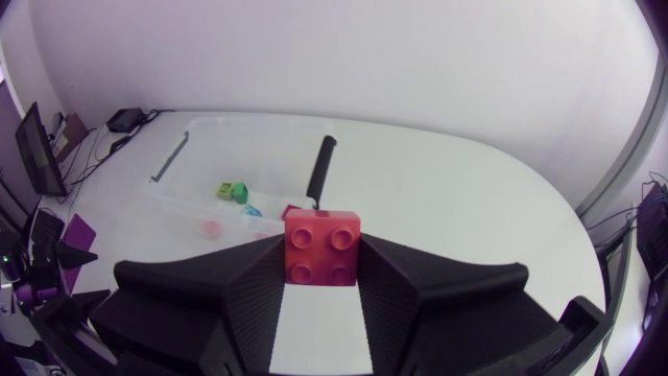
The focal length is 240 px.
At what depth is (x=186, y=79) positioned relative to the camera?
2.223 ft

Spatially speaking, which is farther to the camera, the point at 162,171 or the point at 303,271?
the point at 162,171

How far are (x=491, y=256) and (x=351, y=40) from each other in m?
0.549

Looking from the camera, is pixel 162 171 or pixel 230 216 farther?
pixel 162 171

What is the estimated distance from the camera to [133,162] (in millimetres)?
620

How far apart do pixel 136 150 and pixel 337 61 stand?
2.473 ft

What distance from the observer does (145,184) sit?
30.1 centimetres

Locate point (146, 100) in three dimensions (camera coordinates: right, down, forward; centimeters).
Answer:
(-79.6, -33.6, 80.5)

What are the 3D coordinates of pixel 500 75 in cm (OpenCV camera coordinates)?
(42.5, -24.2, 41.9)

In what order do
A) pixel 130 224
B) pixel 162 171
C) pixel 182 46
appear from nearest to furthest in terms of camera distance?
pixel 162 171, pixel 130 224, pixel 182 46

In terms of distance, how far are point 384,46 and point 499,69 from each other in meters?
0.289

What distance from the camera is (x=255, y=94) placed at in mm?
676

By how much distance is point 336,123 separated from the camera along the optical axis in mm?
644

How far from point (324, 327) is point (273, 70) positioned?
0.611 meters

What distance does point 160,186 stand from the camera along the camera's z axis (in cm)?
32.6

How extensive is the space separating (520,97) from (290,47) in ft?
2.009

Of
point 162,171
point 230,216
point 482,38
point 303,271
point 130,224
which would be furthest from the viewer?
point 130,224

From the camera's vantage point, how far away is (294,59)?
1.819 ft

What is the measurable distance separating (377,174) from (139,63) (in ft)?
3.162

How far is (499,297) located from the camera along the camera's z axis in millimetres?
38

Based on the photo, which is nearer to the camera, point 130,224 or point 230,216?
point 230,216

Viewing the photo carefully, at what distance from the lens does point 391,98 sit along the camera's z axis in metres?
0.577

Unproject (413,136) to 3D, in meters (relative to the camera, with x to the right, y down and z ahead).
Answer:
(0.236, -0.105, 0.592)
